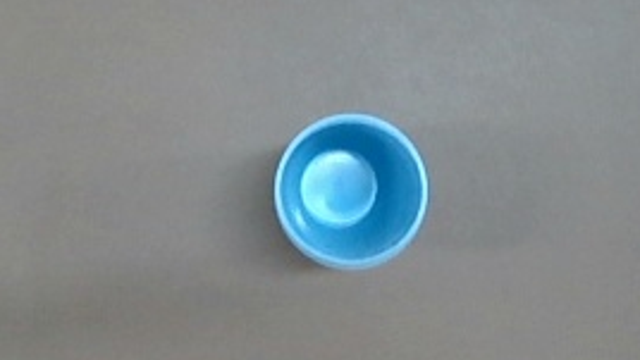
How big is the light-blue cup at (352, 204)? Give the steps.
Actual size ~ 8.8 cm
Opposite edges: (352, 115), (352, 268)
Size in the image = 268 - 115 = 153 px
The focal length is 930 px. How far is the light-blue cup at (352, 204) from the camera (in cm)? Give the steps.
Distance = focal length * actual size / size in the image = 930 * 8.8 / 153 = 53.5 cm
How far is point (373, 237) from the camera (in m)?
0.553
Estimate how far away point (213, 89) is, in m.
0.579
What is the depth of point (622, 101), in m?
0.574
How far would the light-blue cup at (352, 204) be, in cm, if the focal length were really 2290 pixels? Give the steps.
Distance = focal length * actual size / size in the image = 2290 * 8.8 / 153 = 131.7 cm
